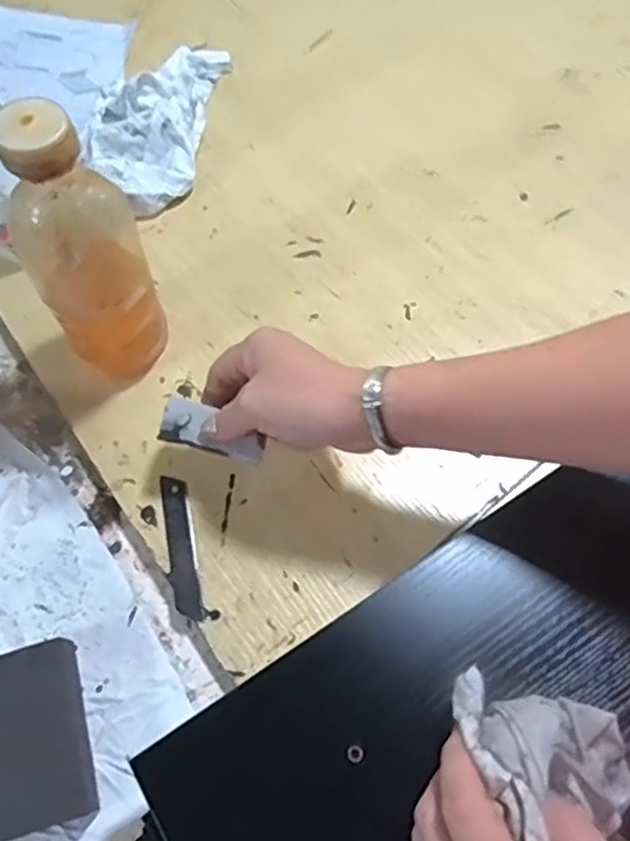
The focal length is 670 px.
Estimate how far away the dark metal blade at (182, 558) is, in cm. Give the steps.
Edges: (169, 477), (191, 619)
True size ≈ 9.6 cm
Size in pixels = √((191 - 169)² + (619 - 477)²) = 144 px
Distance from the camera = focal length · true size / size in pixels = 670 · 9.6 / 144 = 44.7 cm
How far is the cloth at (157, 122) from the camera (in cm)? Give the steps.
Edges: (191, 48), (137, 218)
True size ≈ 16.0 cm
Size in pixels = √((191 - 137)² + (218 - 48)²) = 178 px
Distance from the camera = focal length · true size / size in pixels = 670 · 16.0 / 178 = 60.2 cm
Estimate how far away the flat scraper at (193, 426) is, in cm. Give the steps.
Edges: (162, 417), (265, 443)
True size ≈ 6.8 cm
Size in pixels = √((265 - 162)² + (443 - 417)²) = 106 px
Distance from the camera = focal length · true size / size in pixels = 670 · 6.8 / 106 = 43.0 cm
